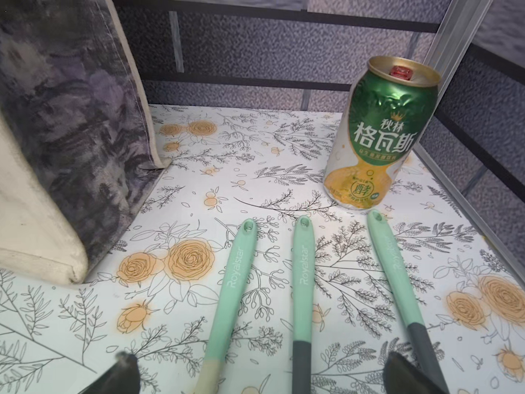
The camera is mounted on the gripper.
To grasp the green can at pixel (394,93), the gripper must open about 6.0 centimetres.
